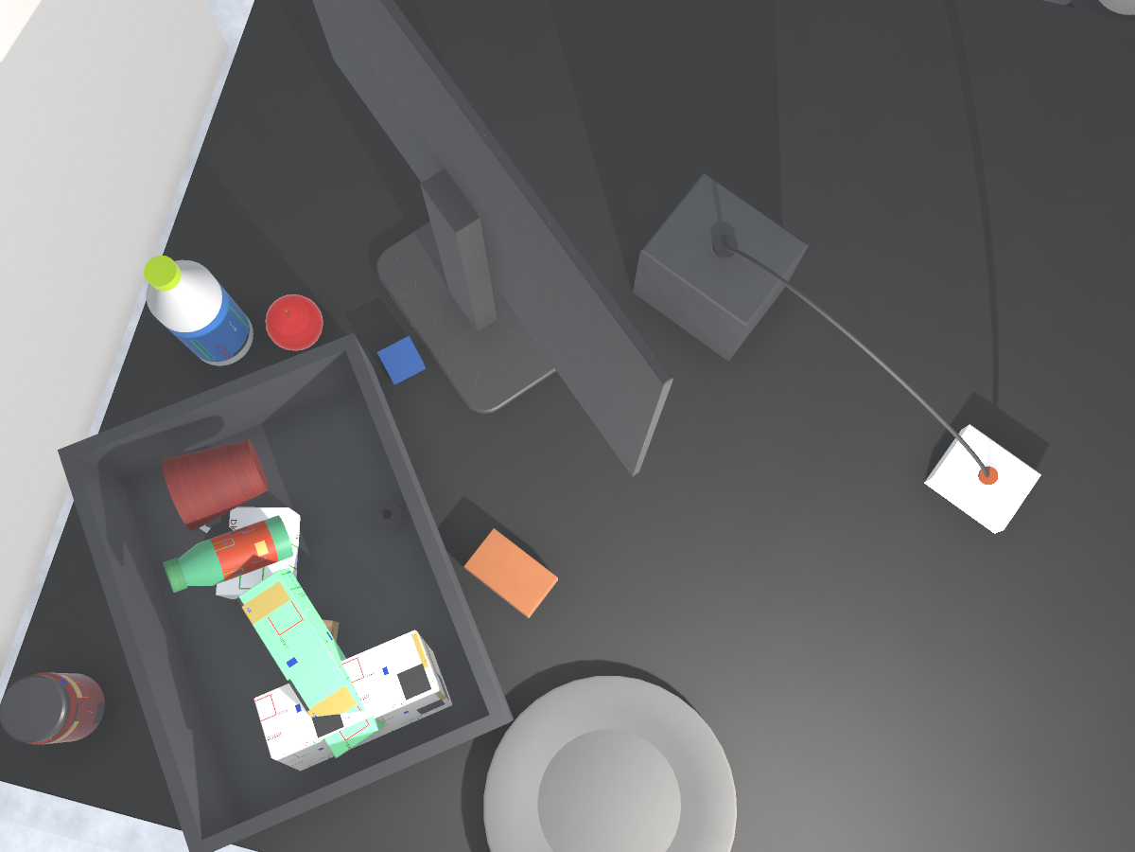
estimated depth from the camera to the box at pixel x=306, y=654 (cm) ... 104.1
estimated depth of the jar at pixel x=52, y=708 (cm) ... 104.1
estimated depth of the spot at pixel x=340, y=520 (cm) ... 117.5
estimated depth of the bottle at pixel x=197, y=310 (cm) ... 107.7
